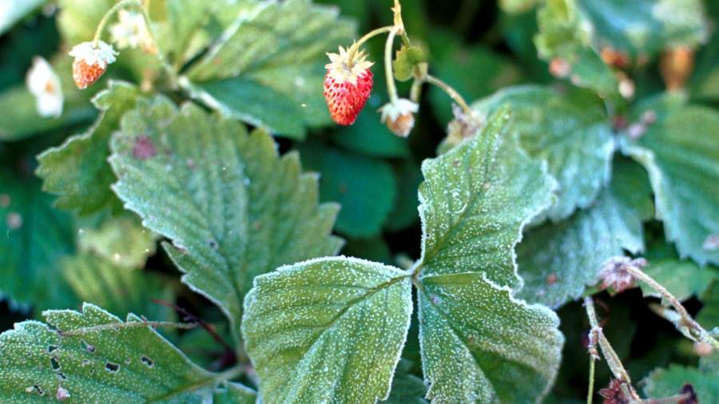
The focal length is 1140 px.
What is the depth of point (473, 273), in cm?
21.0
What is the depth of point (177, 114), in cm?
24.4
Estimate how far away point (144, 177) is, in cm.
23.5
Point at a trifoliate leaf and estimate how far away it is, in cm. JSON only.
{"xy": [219, 198], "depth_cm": 23.8}
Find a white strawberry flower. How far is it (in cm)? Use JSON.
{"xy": [45, 88], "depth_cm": 27.7}
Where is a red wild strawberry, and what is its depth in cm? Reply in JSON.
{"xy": [347, 85], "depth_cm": 21.4}
